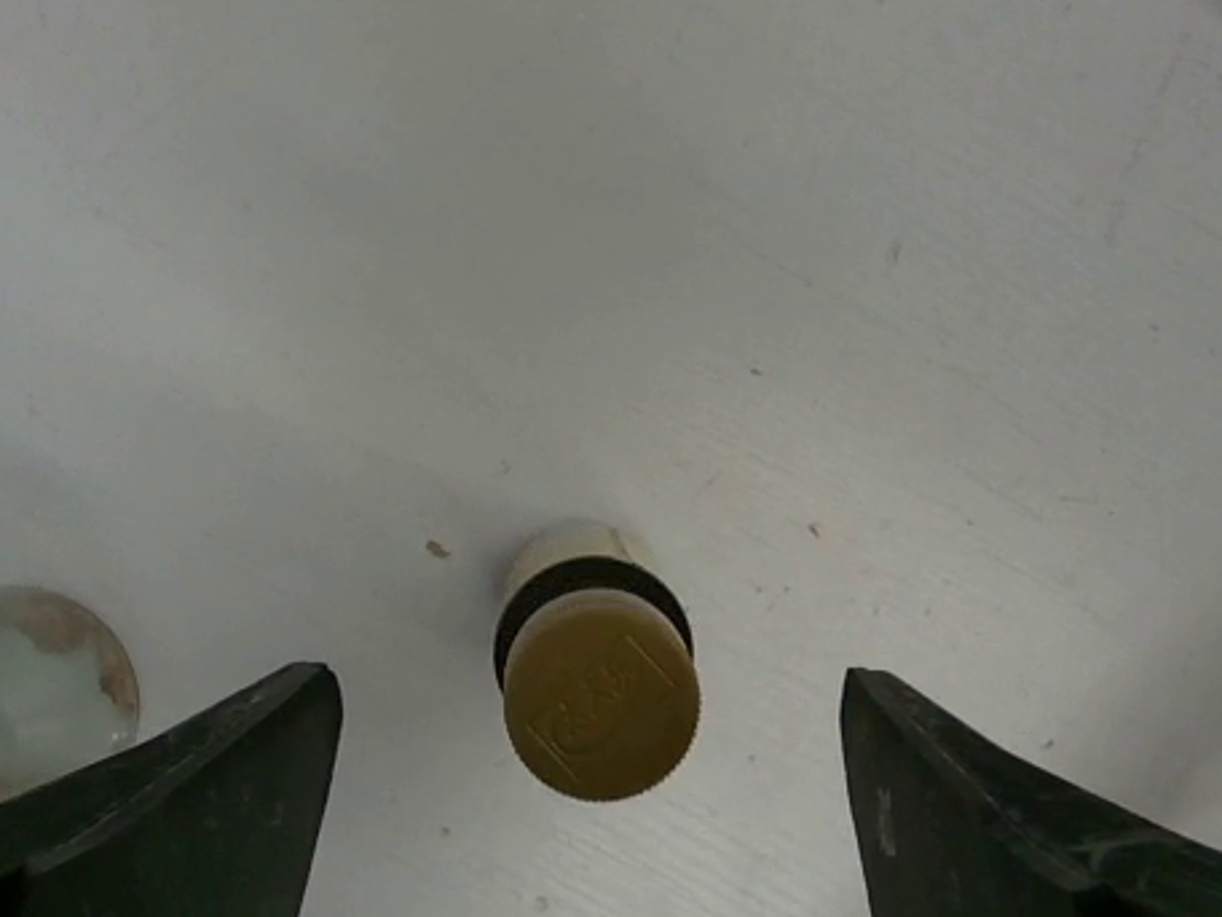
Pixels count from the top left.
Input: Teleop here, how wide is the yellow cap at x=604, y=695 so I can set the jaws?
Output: 2.6cm
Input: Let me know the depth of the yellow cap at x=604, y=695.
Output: 14.4cm
